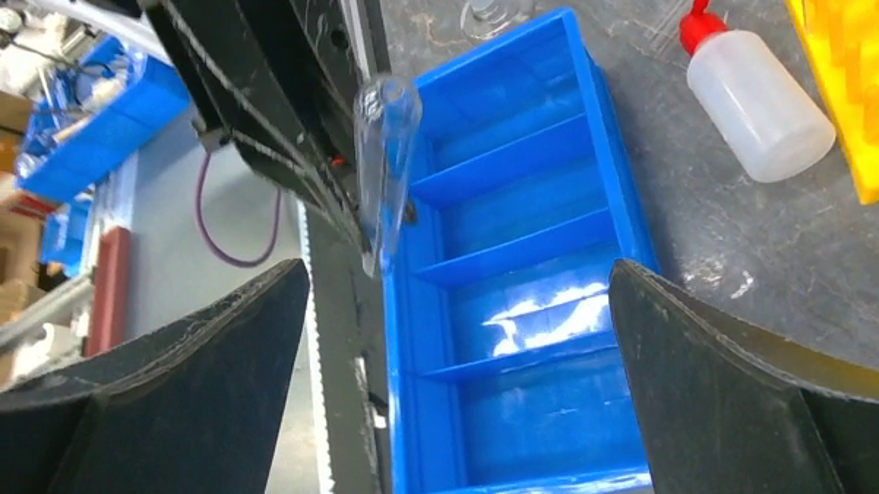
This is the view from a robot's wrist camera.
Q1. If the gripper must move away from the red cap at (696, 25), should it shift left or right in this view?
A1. left

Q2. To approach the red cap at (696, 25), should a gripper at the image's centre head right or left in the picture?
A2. right

